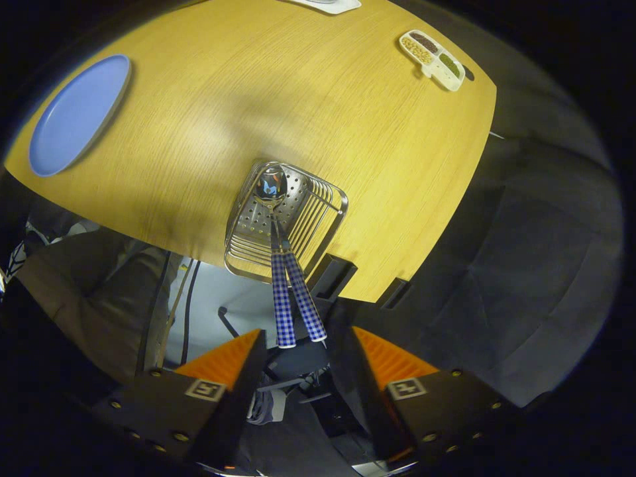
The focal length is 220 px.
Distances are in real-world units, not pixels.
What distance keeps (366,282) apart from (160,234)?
345 millimetres

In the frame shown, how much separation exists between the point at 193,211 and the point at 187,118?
0.130 metres

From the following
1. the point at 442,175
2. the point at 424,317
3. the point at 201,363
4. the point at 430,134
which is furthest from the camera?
the point at 424,317

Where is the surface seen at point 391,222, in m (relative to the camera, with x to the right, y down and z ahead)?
(0.117, -0.031, 0.334)

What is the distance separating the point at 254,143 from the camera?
21.8cm

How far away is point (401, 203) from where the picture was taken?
32.3 cm

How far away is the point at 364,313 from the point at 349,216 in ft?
1.951

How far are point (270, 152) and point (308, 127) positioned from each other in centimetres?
5.7

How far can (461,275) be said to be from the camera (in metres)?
0.545

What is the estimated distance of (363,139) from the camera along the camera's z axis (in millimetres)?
254

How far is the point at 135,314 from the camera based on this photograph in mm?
324

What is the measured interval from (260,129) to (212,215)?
0.130 metres

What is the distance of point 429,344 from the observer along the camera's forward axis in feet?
1.960

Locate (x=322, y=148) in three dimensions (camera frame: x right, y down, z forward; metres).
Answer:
(0.006, -0.127, 0.245)

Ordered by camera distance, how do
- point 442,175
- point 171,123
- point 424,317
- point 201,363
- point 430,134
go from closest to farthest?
point 201,363 < point 171,123 < point 430,134 < point 442,175 < point 424,317

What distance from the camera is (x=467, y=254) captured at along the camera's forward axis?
514mm

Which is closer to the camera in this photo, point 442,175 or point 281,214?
point 281,214

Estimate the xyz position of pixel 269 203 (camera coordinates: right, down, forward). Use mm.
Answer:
(-57, -48, 247)

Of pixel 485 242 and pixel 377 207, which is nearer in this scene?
pixel 377 207

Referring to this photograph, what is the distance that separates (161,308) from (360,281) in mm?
487

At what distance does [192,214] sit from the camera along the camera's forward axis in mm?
231

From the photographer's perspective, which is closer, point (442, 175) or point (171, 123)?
point (171, 123)

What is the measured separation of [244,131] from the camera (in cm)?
20.6
